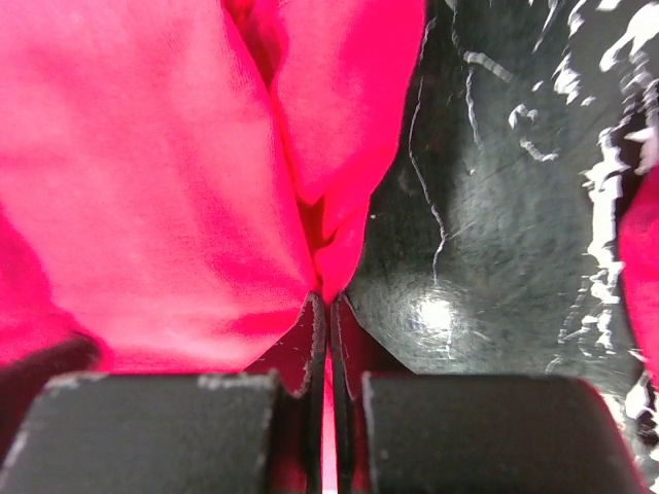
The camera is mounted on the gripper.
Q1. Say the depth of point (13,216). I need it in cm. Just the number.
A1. 15.2

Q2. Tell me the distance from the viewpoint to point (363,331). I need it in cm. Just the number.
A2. 10.5

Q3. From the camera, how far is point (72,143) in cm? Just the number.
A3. 13.9

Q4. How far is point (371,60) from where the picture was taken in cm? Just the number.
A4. 12.6

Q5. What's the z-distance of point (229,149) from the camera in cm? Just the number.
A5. 13.5

